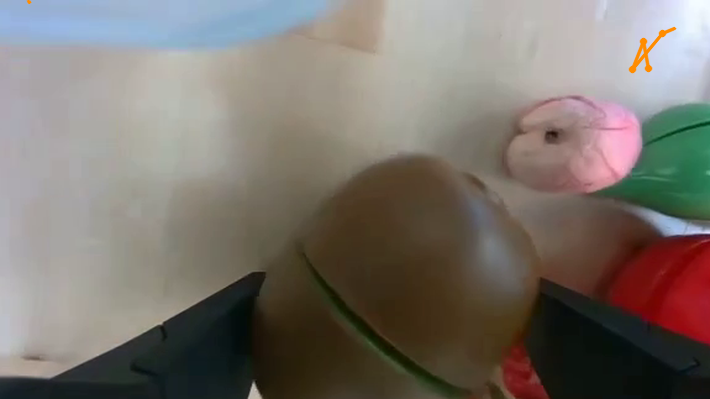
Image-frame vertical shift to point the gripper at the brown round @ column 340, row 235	Up.
